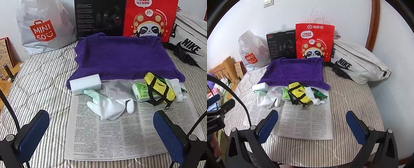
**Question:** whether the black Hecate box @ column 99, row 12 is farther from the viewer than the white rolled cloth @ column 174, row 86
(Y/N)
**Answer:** Y

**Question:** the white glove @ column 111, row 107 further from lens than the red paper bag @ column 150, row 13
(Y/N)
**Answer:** N

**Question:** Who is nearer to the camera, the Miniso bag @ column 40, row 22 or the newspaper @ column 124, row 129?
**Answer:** the newspaper

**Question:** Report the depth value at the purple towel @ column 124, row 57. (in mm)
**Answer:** 467 millimetres

